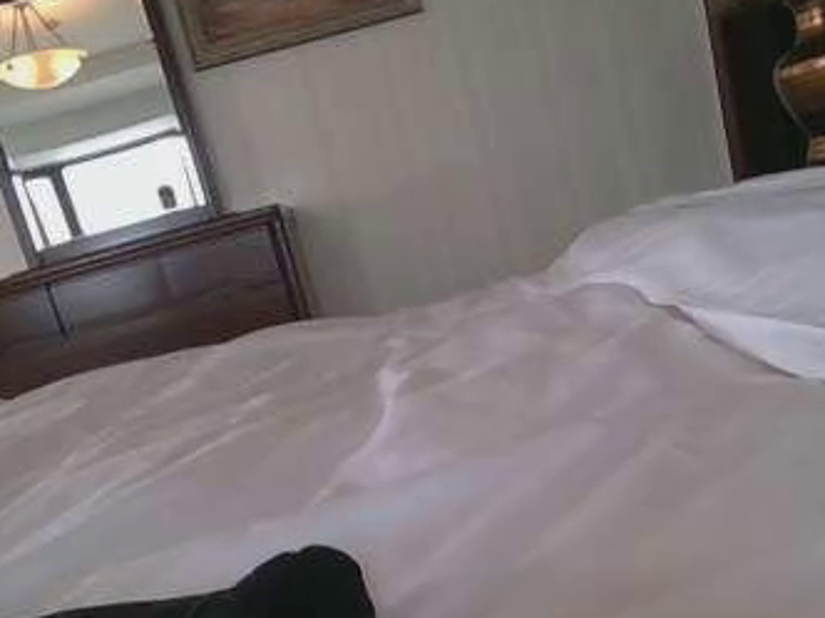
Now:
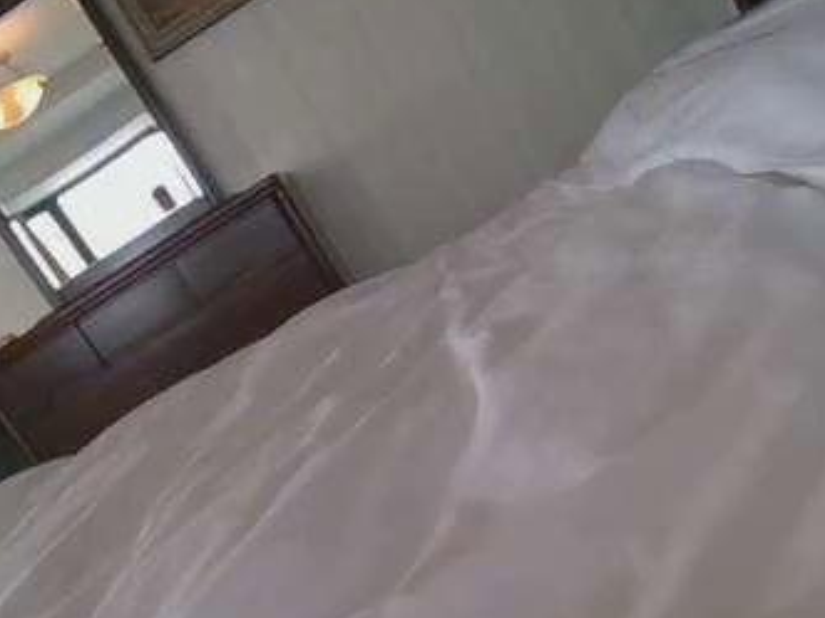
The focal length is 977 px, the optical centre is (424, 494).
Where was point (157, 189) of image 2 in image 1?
[163, 187]
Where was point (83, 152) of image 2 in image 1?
[102, 133]
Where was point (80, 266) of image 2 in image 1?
[66, 236]
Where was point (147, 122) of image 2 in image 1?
[172, 124]
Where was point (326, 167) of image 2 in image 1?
[327, 211]
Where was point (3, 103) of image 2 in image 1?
[39, 64]
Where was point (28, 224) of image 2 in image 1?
[29, 183]
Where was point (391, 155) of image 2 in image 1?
[390, 220]
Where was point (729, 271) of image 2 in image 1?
[604, 365]
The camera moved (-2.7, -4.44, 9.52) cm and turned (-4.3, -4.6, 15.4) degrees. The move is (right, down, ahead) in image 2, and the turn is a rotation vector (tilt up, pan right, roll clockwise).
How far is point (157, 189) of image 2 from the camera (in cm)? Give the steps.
Match in image 1: (163, 187)
Lens distortion: small
Without the rotation = (163, 187) rotated by (4.3, 4.6, -15.4) degrees = (158, 184)
Disparity in y = 184 - 189 = -5 px, too small to triangulate
Estimated depth ≈ 324.8 cm
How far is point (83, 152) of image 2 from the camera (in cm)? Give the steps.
Match in image 1: (102, 133)
Lens distortion: small
Without the rotation = (102, 133) rotated by (4.3, 4.6, -15.4) degrees = (85, 149)
Disparity in y = 149 - 152 = -3 px, too small to triangulate
Estimated depth ≈ 319.5 cm
